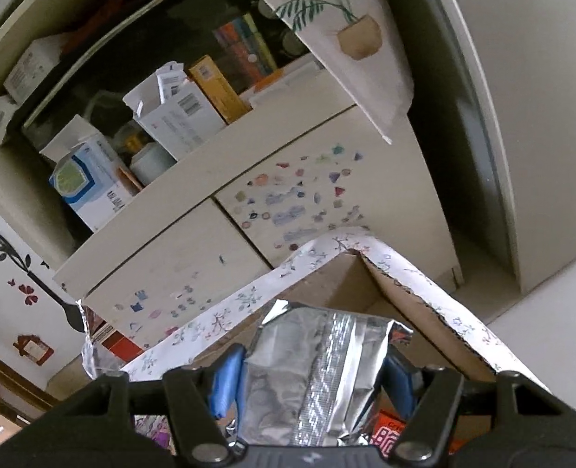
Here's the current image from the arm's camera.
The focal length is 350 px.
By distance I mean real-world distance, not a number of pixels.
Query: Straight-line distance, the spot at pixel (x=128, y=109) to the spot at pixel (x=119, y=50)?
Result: Approx. 9.2 centimeters.
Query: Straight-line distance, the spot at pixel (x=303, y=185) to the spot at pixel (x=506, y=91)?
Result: Approx. 27.8 centimeters.
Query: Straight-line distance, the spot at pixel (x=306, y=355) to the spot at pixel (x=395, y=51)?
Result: Approx. 39.3 centimeters.
